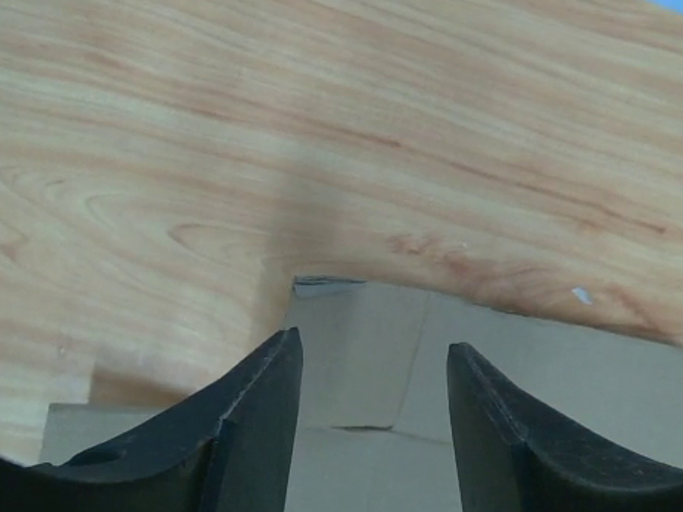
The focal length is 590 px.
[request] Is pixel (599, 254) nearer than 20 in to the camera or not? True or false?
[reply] true
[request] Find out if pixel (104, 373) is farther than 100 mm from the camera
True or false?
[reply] true
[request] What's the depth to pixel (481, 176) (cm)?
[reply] Approximately 23.9 cm.
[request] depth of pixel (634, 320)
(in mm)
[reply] Pixel (634, 320) sits about 247 mm away.
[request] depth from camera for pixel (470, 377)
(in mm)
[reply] It's about 112 mm away.
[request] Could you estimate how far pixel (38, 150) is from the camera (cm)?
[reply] It's roughly 21.8 cm from the lens.
